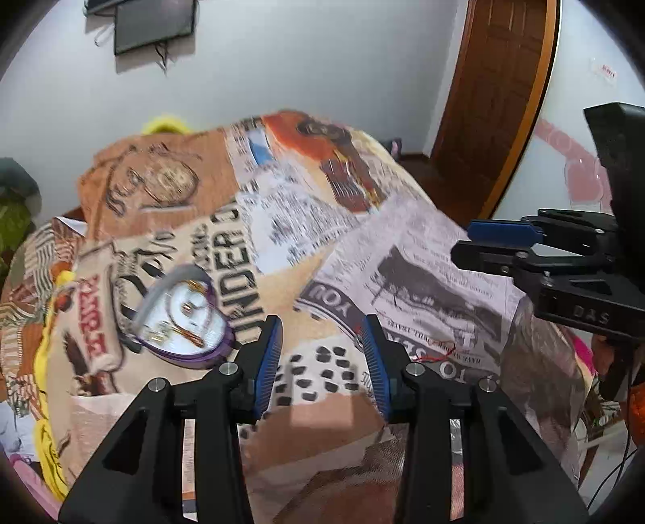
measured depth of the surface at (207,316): 20.8 cm
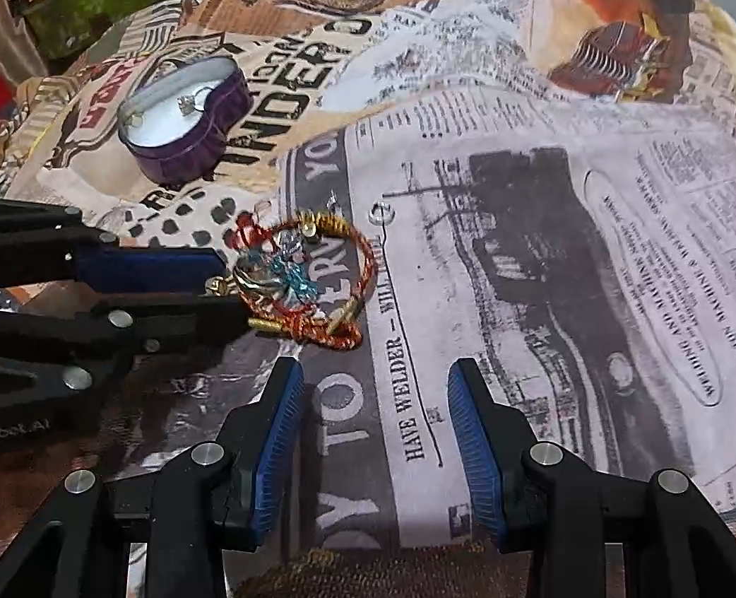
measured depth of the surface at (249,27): 46.8 cm
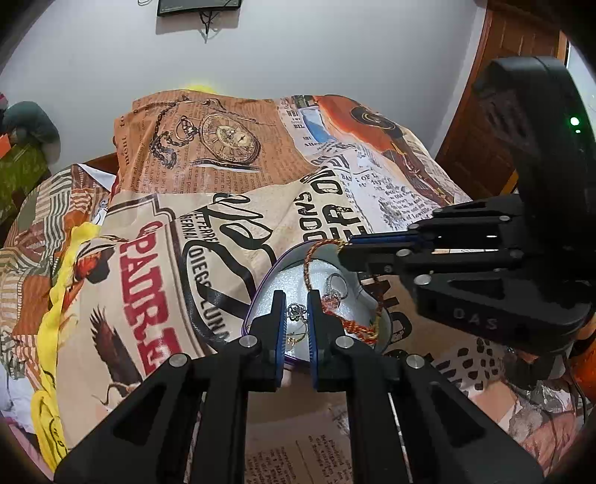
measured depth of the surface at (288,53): 93.9 cm
